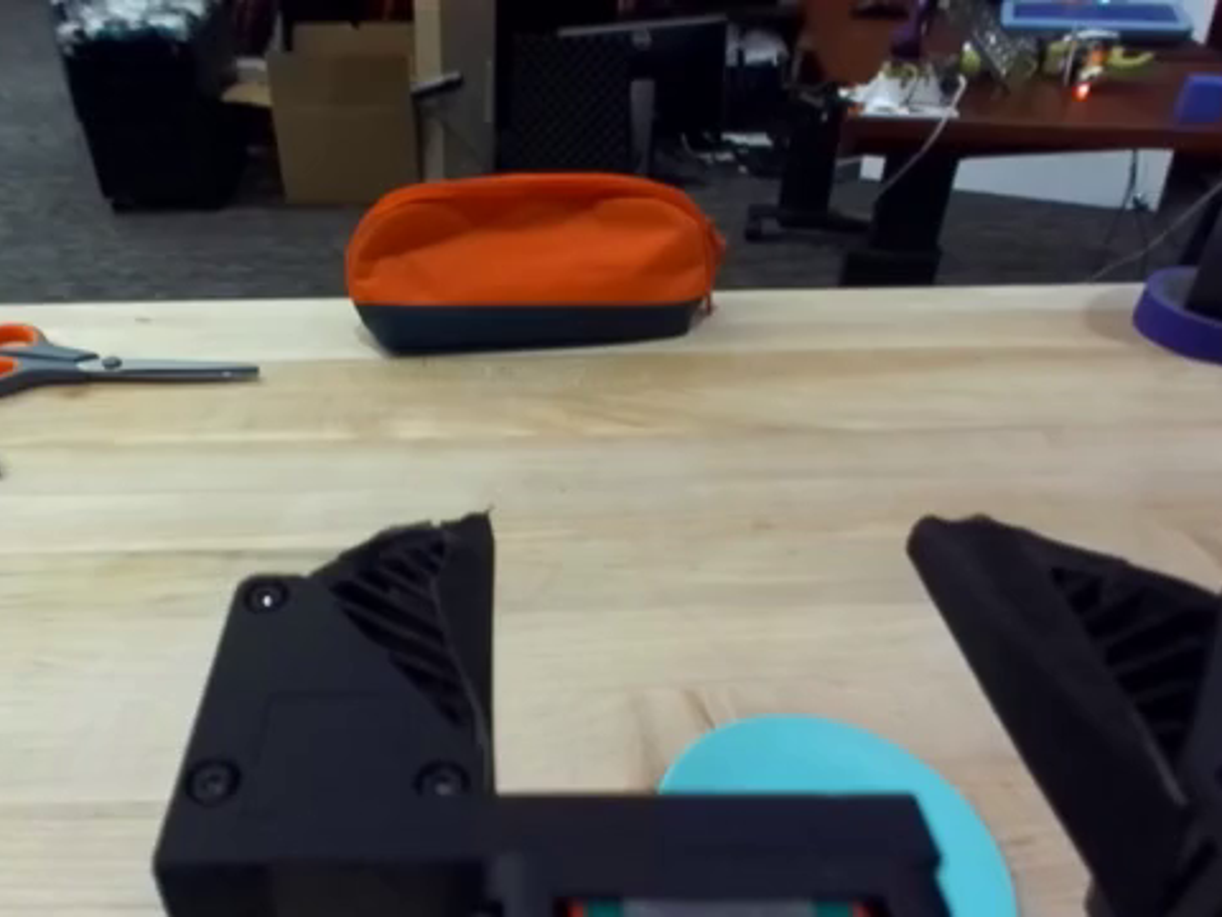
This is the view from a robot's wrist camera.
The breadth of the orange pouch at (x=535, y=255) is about 11 cm.
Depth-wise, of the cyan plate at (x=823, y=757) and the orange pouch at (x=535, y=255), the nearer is the cyan plate.
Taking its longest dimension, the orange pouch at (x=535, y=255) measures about 24 cm.
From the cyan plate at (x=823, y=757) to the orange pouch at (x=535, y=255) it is 35 cm.
